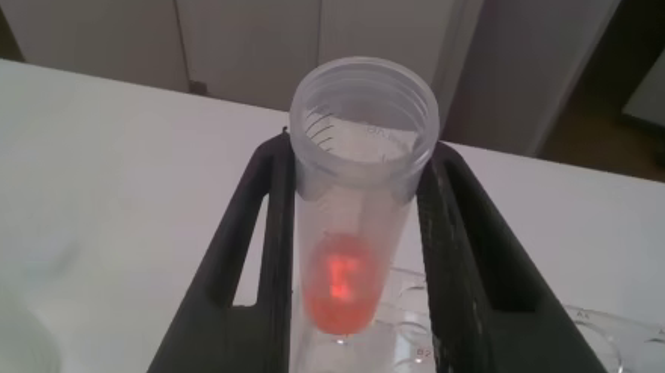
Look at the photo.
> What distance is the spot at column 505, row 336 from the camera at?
76 millimetres
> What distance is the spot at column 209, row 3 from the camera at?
1247 millimetres
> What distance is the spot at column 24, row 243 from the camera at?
309 millimetres
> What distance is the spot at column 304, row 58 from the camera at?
1265 millimetres
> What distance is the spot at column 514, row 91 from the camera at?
1119 millimetres
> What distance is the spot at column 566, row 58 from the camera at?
992 millimetres
